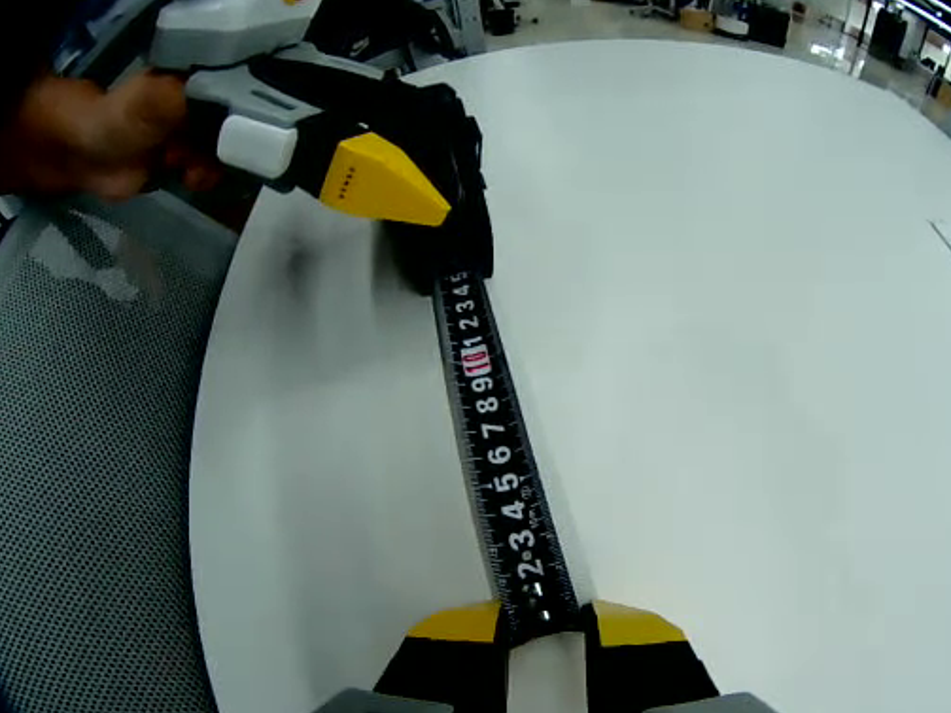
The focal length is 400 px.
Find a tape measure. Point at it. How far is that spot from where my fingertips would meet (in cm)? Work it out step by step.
Where the fingertips would meet: at (550, 599), depth ≈ 12.5 cm
Tape measure: at (518, 539), depth ≈ 12.3 cm
Forward = object depth − fingertip depth = 12.3 − 12.5 = -0.2 cm
Right of the fingertips ≈ -1.0 cm
Down from the fingertips ≈ -2.2 cm
Distance = √(forward² + right² + down²) = √((-0.2)² + (-1.0)² + (-2.2)²) = 2.4 cm
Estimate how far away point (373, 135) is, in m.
0.12
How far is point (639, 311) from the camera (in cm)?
17.1
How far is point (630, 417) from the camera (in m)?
0.15
